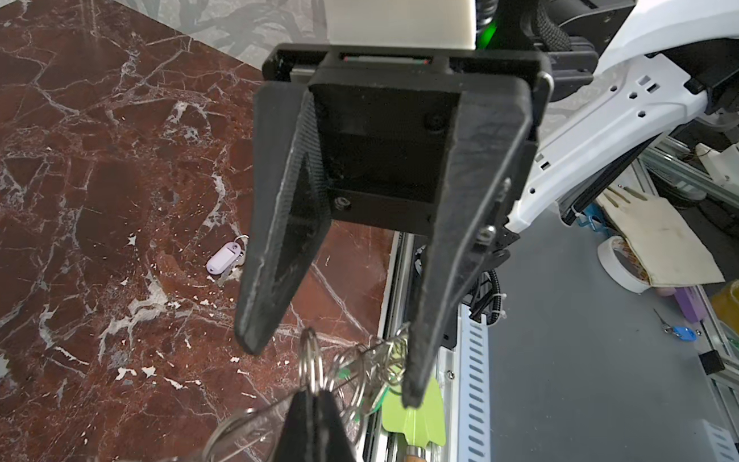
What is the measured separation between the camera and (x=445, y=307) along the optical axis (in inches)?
3.96

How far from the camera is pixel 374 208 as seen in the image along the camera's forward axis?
16.3cm

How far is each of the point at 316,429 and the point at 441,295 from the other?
4.1 centimetres

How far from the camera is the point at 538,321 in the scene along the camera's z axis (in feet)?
2.00

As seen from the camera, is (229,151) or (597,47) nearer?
(597,47)

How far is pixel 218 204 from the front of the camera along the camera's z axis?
486 millimetres

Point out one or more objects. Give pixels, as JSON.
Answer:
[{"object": "small silver ring", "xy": [309, 357]}]

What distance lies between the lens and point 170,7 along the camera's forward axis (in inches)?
26.58

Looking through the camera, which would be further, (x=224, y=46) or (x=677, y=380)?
(x=224, y=46)

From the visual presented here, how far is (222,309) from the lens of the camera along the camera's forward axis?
418 millimetres

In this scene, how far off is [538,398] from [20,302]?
23.33 inches

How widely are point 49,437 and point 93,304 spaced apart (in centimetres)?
11.1

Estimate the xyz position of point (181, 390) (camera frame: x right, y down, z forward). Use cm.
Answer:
(-18.3, 14.3, 36.0)

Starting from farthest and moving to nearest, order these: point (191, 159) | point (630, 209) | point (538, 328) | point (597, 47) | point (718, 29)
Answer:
point (630, 209)
point (538, 328)
point (191, 159)
point (718, 29)
point (597, 47)

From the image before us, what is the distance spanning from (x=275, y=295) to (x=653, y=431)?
0.65 meters

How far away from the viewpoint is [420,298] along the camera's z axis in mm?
101

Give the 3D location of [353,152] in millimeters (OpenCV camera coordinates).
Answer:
(-7, -30, 155)

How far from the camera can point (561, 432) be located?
0.52 m
